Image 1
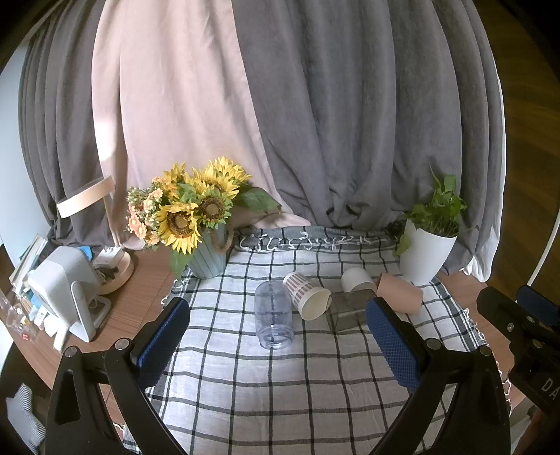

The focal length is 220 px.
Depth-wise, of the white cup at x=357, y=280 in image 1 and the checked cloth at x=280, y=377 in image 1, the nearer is the checked cloth.
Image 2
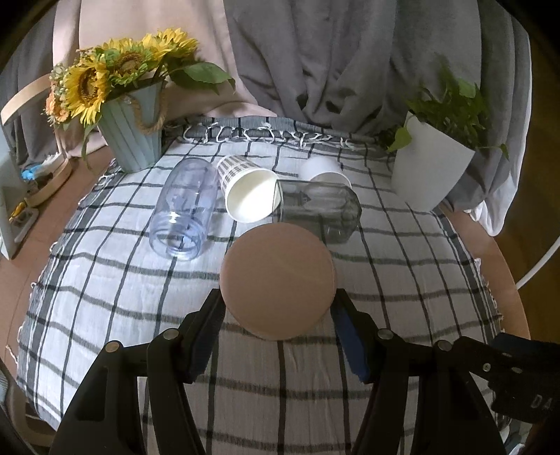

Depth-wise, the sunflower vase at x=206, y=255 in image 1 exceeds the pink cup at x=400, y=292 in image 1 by 9.0 centimeters.
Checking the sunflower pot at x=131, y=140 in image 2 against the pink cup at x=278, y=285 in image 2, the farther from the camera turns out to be the sunflower pot.
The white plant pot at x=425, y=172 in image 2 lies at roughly 27.6 centimeters from the camera.
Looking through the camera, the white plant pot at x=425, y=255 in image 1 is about 40.4 centimeters away.
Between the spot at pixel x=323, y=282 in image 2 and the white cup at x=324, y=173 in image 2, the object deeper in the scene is the white cup at x=324, y=173 in image 2.
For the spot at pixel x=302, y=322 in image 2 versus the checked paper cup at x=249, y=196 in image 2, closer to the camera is the spot at pixel x=302, y=322 in image 2.
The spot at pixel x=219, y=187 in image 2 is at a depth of 28.7 centimeters.
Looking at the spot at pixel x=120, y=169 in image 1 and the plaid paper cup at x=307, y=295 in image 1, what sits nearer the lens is the plaid paper cup at x=307, y=295 in image 1.
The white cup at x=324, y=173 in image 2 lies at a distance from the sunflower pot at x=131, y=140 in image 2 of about 32.3 centimeters.
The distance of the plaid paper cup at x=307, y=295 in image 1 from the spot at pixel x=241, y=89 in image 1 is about 51.1 centimeters.
